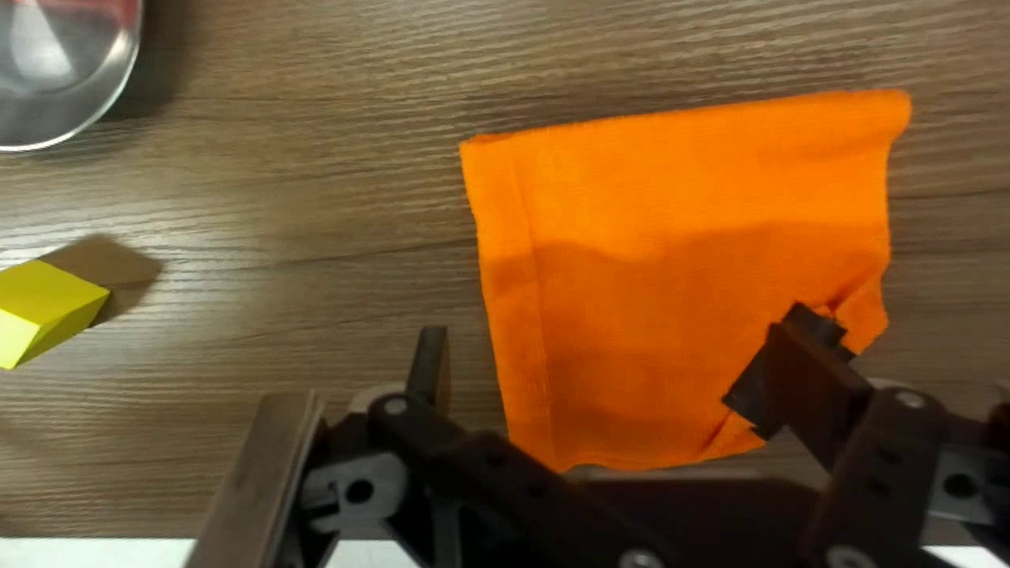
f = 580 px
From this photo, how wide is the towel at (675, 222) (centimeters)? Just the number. 15.1
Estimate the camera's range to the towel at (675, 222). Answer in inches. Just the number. 8.5
